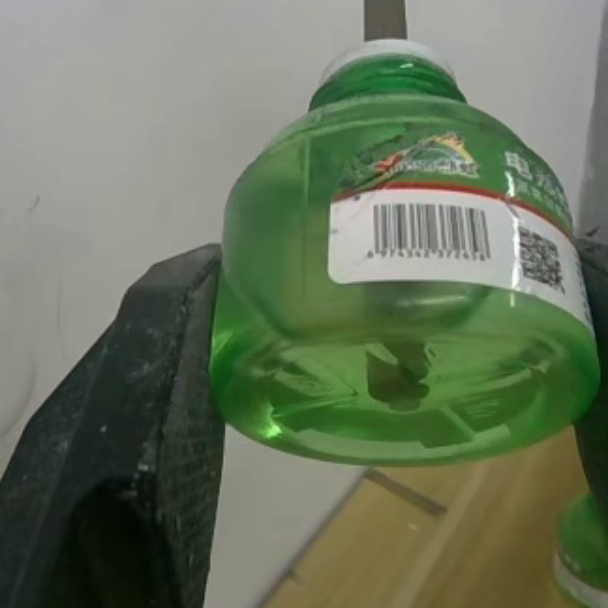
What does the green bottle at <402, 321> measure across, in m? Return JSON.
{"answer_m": 0.039}

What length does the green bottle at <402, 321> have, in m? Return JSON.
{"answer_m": 0.058}

